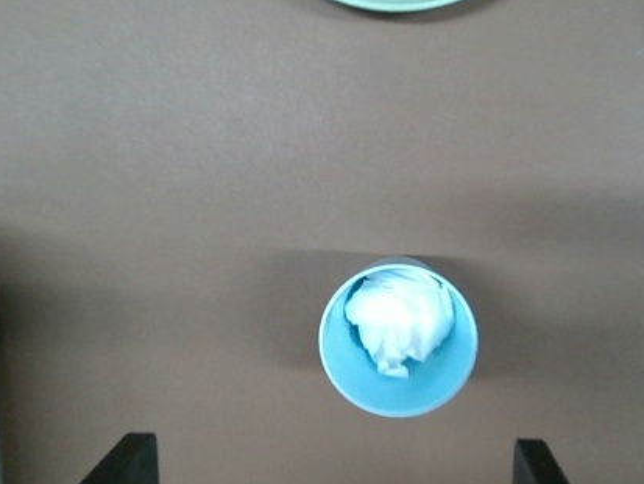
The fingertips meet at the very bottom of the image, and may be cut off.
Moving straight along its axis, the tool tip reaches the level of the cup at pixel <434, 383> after 15 centimetres.
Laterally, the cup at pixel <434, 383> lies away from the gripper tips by 4 centimetres to the right.
